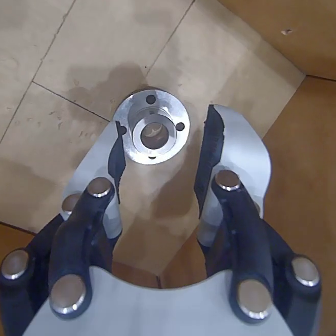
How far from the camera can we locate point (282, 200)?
0.17 metres

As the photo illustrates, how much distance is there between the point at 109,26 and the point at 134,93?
0.152 ft

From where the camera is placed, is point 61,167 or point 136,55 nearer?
point 136,55

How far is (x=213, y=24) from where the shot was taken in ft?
0.51

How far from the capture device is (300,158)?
16.8 cm

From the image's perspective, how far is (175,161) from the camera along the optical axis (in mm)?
200

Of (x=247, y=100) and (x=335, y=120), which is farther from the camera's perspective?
(x=247, y=100)

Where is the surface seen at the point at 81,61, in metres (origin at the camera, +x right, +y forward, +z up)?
(-0.059, 0.152, 0.069)

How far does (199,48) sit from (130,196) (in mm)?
126

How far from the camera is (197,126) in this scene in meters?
0.19

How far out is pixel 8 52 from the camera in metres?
0.14

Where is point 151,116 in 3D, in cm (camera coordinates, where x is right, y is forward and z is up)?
(-1.2, 15.8, 3.3)

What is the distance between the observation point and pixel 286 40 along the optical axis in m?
0.15

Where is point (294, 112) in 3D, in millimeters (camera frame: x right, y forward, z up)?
(98, 187, 42)

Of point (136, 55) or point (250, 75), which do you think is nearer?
point (136, 55)

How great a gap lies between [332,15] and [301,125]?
0.09 meters

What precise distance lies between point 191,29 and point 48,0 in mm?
91

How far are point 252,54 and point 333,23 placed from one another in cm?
7.0

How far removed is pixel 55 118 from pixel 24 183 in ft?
0.18

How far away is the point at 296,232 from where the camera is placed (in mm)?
153

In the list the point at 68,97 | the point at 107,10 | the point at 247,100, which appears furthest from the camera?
the point at 247,100

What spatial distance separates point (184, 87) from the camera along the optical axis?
0.568 feet

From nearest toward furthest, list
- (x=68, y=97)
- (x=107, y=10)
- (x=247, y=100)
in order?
(x=107, y=10)
(x=68, y=97)
(x=247, y=100)
